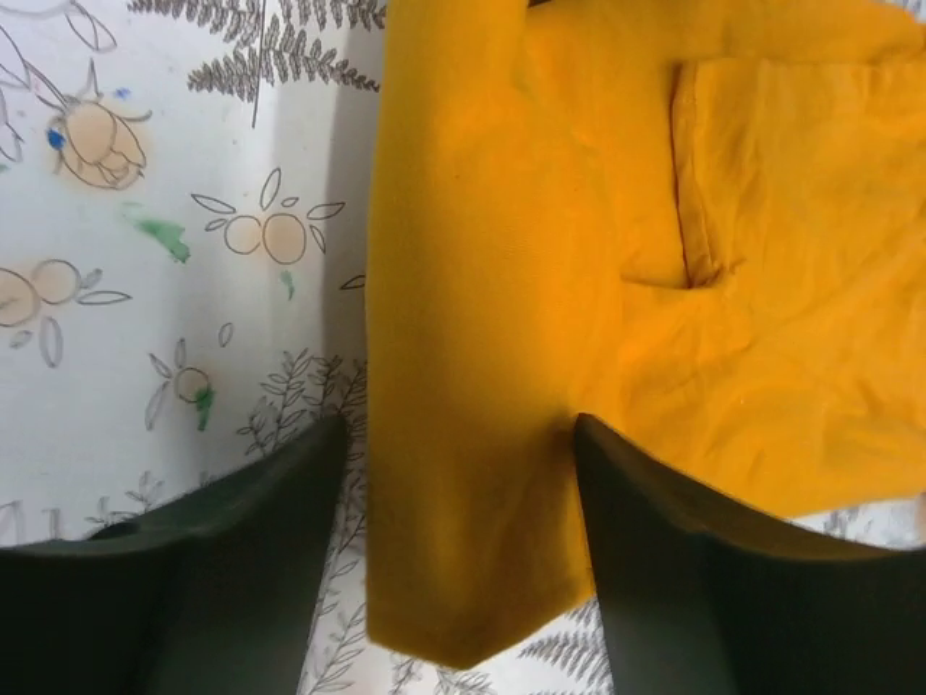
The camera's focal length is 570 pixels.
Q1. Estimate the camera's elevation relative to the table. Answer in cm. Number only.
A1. 15.3

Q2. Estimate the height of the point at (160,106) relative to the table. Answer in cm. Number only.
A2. 0.0

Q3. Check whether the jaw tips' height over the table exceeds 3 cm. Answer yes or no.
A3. no

